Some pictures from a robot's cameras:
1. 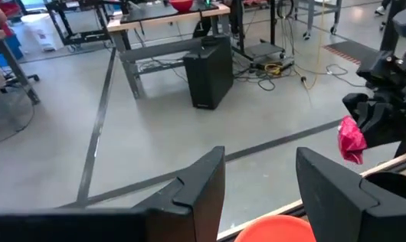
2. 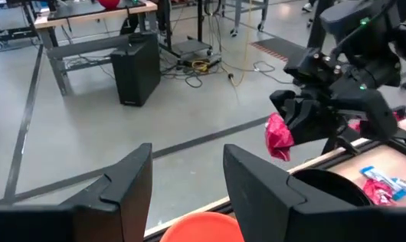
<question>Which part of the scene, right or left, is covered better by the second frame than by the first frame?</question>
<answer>right</answer>
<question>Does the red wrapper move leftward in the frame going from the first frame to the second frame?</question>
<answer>yes</answer>
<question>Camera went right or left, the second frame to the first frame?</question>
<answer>left</answer>
